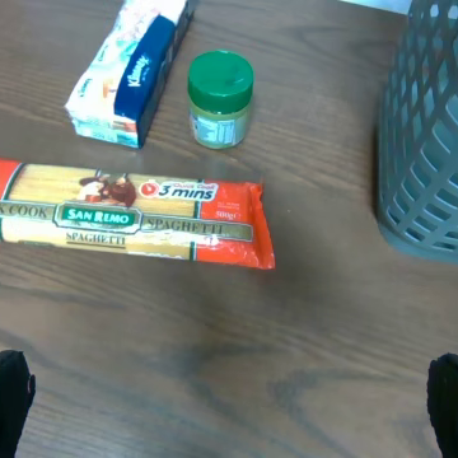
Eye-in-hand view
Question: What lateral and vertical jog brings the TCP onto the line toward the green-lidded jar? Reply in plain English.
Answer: Just 0.8 cm left and 3.0 cm up.

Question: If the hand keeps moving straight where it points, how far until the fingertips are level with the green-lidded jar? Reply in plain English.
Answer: 36.0 cm from the fingertips.

